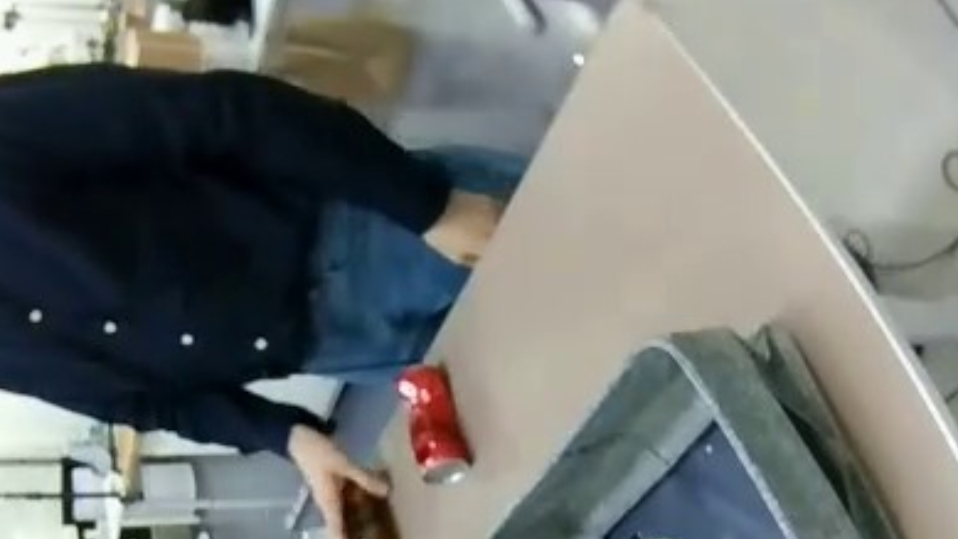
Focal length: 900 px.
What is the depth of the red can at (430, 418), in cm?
96.1
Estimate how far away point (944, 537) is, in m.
0.421
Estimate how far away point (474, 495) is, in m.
0.913
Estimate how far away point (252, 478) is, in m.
4.360
